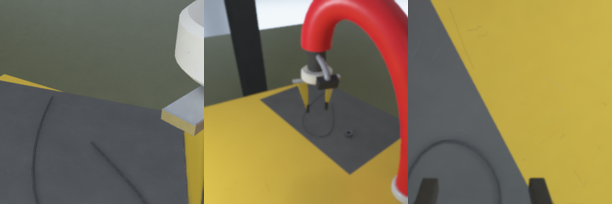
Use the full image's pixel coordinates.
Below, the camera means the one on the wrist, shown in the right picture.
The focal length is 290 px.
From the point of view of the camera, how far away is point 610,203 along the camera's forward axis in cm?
36.4

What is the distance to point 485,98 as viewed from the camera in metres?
0.303

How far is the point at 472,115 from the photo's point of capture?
308 millimetres

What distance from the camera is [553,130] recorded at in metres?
0.323

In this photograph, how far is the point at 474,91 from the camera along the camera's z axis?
0.299 m

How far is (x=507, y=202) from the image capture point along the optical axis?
35.3cm

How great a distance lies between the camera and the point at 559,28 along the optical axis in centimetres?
28.3

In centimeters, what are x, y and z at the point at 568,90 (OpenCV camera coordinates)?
(6.0, -1.2, 30.7)

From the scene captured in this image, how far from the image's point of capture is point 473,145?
1.056ft

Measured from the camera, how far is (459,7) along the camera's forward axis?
0.877ft
